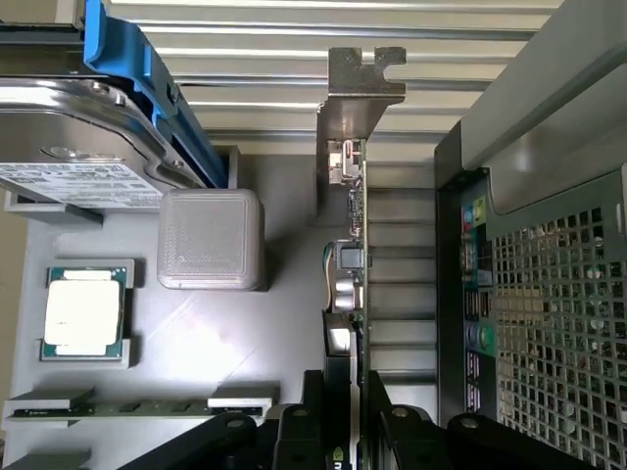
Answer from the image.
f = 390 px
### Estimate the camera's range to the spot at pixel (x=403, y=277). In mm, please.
251 mm.

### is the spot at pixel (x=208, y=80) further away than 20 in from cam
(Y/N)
N.

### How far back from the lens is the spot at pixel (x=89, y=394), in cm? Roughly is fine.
23 cm.

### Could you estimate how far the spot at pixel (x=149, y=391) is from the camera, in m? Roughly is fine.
0.23 m.

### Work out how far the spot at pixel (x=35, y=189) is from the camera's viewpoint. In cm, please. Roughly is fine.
19 cm.

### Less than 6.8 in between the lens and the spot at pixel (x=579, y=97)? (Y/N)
Y.

